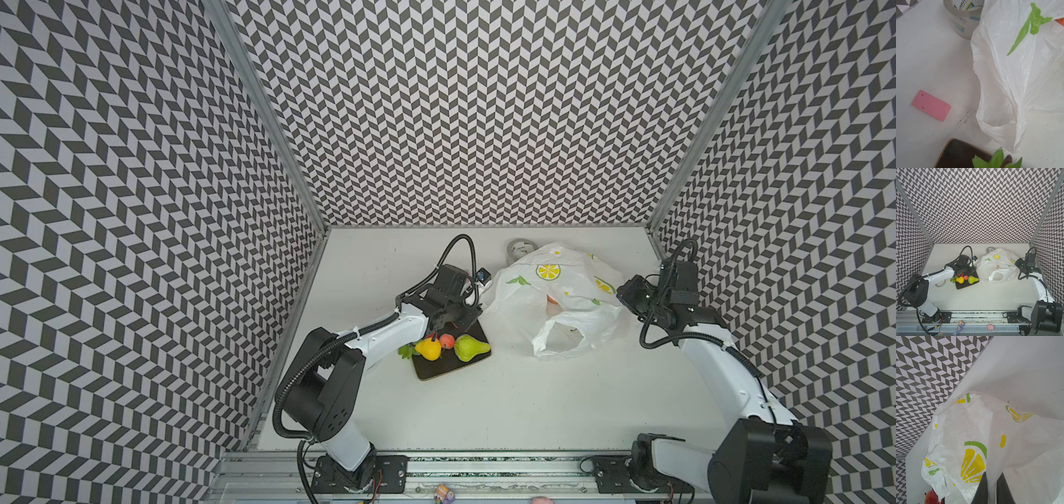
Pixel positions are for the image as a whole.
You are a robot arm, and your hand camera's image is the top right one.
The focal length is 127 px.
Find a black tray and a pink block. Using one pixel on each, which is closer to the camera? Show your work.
Black tray: pixel (955, 153), depth ≈ 18.0 cm
Pink block: pixel (931, 105), depth ≈ 21.3 cm
Compare the depths: 18.0 < 21.3
Closer to the camera: black tray
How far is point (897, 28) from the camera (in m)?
0.29
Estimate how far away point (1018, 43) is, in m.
0.14
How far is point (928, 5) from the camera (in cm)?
31.2
